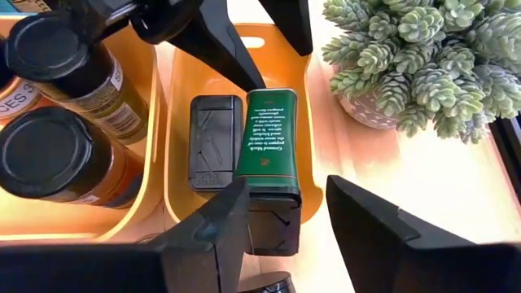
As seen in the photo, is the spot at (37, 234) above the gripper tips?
No.
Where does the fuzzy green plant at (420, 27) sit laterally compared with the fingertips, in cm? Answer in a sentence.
The side-to-side move that centers the gripper on the fuzzy green plant at (420, 27) is 7.2 centimeters right.
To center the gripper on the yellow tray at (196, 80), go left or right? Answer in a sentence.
Aligning the TCP with the yellow tray at (196, 80) requires a shift to the left.
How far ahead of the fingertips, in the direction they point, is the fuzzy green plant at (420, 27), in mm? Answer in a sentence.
The forward distance from the fingertips along the approach axis to the fuzzy green plant at (420, 27) is 53 millimeters.
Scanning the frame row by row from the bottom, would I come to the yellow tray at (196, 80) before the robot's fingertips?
No.
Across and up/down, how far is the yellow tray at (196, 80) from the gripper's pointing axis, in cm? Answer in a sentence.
The in-plane displacement from the gripper axis to the yellow tray at (196, 80) amounts to 6.6 centimeters left and 2.8 centimeters up.
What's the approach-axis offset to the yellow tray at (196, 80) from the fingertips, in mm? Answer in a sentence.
The approach-axis offset between the TCP and the yellow tray at (196, 80) is 144 millimeters.
